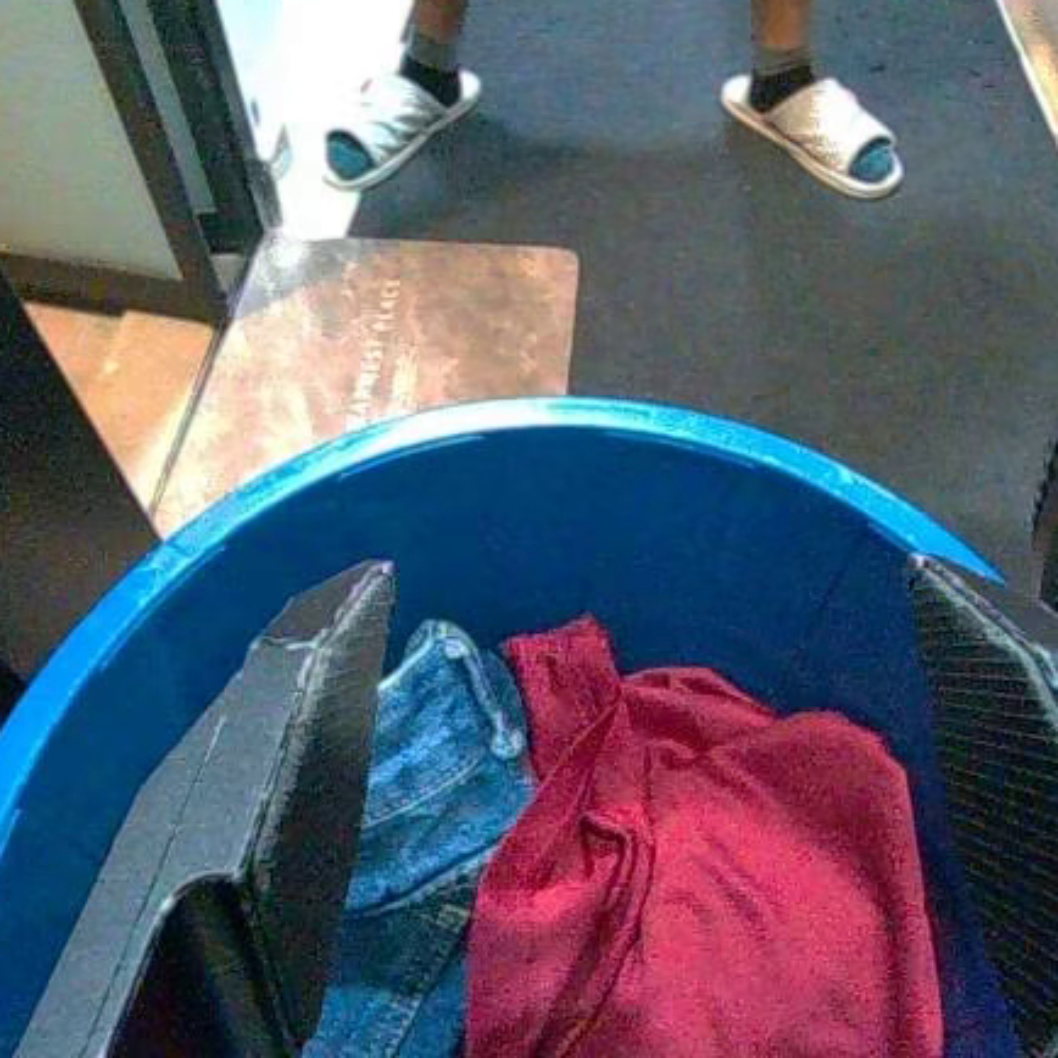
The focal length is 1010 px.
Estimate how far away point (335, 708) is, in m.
0.09
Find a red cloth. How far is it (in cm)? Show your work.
Pixel: (703, 888)
Endpoints: (505, 837), (912, 837)
Size in pixels = 912 - 505 = 407 px
Physical size ≈ 13.6 cm
Depth = focal length × physical size / size in pixels = 1010 × 13.6 / 407 = 33.7 cm
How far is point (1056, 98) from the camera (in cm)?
129.8
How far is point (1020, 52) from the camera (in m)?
1.41
